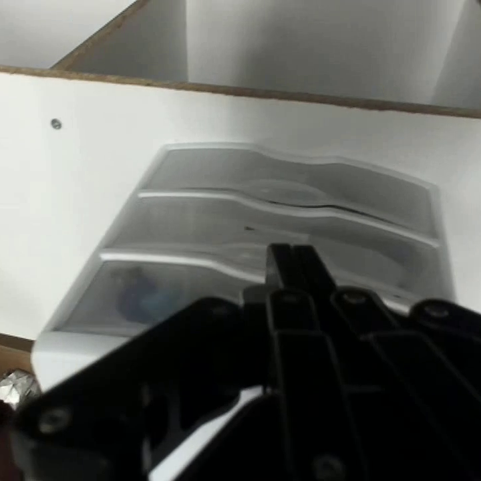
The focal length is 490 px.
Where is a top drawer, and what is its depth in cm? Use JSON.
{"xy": [297, 181], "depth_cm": 27.6}
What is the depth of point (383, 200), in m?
0.274
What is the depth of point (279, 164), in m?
0.293
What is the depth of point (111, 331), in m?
0.204
